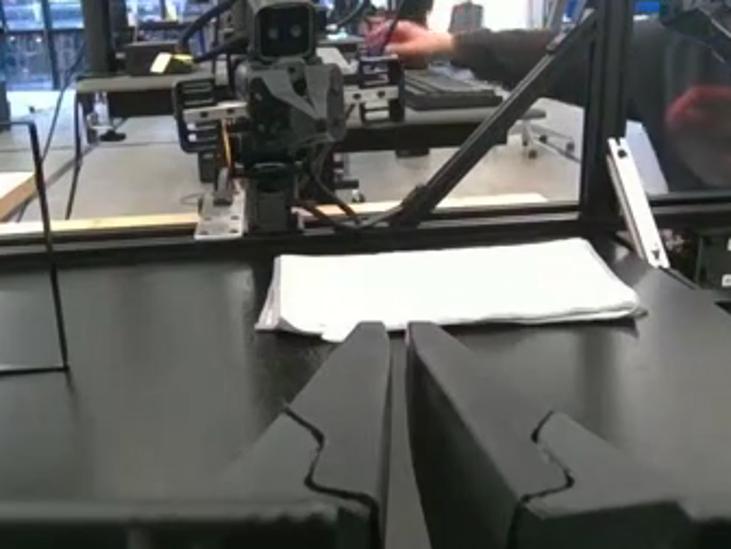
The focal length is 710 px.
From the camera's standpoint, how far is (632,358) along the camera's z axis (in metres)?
0.524

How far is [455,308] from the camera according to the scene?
0.592m

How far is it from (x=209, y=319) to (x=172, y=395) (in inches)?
4.89

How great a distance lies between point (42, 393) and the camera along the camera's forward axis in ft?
1.609

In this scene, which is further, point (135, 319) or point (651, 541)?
point (135, 319)

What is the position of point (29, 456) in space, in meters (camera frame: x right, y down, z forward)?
(-0.205, 0.110, 0.424)

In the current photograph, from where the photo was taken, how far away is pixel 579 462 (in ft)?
0.214

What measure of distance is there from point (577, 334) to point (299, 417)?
515 millimetres

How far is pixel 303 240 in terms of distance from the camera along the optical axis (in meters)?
0.751

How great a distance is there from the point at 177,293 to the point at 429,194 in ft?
0.987

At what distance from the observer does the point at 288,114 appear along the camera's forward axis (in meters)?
0.685

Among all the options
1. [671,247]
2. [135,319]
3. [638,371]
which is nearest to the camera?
[638,371]

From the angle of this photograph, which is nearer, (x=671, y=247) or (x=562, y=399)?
(x=562, y=399)

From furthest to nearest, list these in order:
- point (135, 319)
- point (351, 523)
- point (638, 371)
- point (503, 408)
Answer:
1. point (135, 319)
2. point (638, 371)
3. point (503, 408)
4. point (351, 523)

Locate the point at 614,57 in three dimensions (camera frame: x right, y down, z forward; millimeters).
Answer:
(261, -228, 739)

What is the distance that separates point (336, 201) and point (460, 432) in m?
0.746

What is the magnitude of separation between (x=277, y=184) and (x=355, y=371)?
0.676 meters

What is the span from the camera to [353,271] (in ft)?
2.186

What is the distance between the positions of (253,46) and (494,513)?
1.946 ft

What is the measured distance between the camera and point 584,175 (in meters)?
0.790

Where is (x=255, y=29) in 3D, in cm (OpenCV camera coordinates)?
(-9.6, -21.2, 59.5)

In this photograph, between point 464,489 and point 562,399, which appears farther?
point 562,399

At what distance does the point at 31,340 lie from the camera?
1.855 feet
